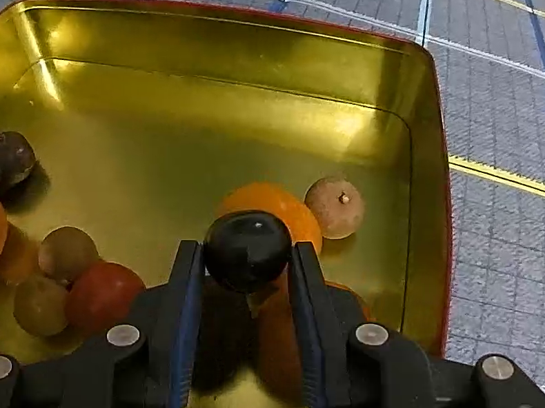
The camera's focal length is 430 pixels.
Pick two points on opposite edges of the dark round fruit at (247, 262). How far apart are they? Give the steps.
True size ~ 2.3 cm
Edge pixels: (247, 211), (247, 293)
Apparent size = 293 - 211 = 82 px
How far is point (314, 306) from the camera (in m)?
0.087
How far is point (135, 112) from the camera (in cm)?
22.3
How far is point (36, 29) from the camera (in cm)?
23.2
